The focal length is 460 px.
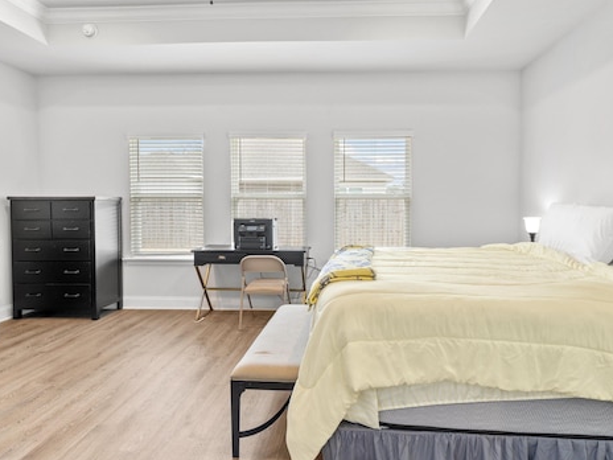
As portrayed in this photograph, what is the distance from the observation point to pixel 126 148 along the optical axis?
5.25 m

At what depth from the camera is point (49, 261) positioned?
4.82 metres

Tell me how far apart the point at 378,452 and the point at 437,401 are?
0.30 metres

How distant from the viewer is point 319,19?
398 cm

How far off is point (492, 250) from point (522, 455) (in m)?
2.03

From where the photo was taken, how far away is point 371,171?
504 centimetres

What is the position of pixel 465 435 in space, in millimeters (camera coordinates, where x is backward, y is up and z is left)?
(-1731, -784, -610)

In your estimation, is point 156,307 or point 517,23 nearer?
point 517,23

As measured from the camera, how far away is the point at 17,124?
5028 mm

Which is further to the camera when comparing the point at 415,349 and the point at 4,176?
the point at 4,176

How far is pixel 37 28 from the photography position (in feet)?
13.7

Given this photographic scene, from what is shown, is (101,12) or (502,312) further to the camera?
(101,12)

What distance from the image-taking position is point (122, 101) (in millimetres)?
5203

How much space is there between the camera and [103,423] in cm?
256

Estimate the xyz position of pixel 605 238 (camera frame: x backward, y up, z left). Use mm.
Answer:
(-2631, -51, -1773)

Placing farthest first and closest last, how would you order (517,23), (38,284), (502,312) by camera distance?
(38,284), (517,23), (502,312)

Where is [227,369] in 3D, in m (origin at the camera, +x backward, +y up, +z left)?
(-3.36, -1.00, 0.56)

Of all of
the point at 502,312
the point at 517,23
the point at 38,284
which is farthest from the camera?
the point at 38,284

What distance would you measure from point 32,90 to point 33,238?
5.58 ft

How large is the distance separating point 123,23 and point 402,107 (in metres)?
2.82

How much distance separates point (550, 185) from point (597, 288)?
2.65m

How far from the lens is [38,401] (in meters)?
2.86

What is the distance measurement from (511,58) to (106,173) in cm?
448
